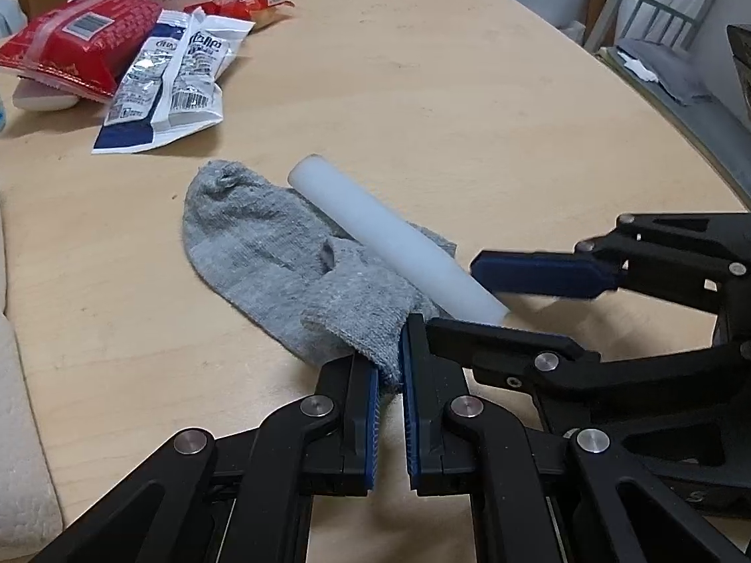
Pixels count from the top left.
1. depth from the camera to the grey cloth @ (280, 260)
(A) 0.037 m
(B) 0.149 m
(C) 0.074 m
B
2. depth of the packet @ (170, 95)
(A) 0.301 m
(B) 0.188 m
B
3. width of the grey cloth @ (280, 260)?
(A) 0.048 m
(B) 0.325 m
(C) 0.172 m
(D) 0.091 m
A
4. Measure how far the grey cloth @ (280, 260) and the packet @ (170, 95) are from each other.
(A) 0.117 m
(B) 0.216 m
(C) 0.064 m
A
